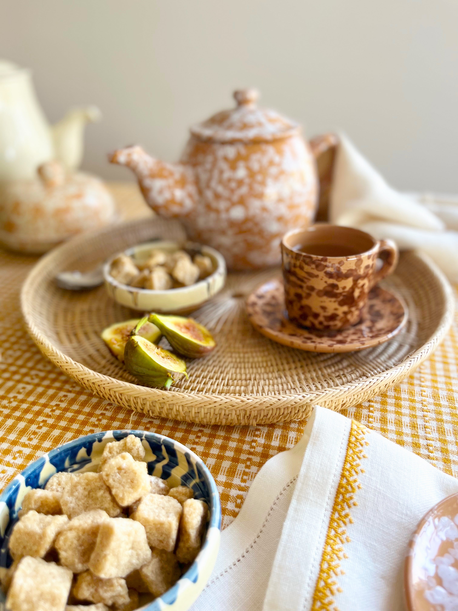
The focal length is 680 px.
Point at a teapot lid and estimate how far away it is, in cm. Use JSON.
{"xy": [245, 123], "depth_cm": 65.1}
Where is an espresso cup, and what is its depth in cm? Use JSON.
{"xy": [331, 273], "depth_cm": 54.5}
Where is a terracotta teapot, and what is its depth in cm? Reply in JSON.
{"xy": [234, 182], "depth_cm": 64.6}
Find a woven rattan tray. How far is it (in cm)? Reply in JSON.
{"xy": [238, 352], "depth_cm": 58.1}
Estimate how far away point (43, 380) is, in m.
0.561
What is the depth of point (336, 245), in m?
0.599
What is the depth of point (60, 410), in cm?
52.7
